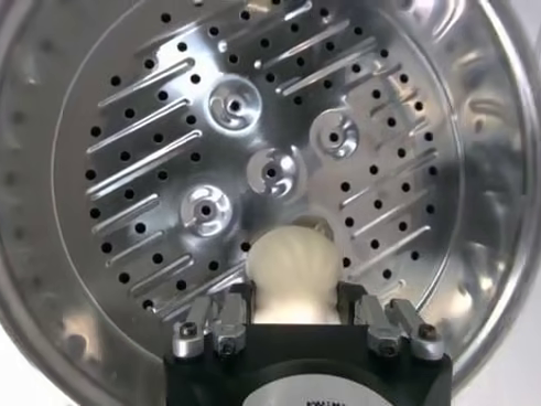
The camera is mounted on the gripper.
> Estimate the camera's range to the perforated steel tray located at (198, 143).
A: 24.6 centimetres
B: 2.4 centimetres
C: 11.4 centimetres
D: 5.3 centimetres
A
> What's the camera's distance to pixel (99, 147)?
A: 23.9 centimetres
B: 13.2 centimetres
A
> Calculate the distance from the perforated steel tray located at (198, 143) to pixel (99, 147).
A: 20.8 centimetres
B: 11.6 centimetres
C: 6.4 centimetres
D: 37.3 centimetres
C
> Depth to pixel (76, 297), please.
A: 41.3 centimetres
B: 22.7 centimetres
B
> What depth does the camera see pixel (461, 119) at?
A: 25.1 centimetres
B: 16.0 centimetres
A
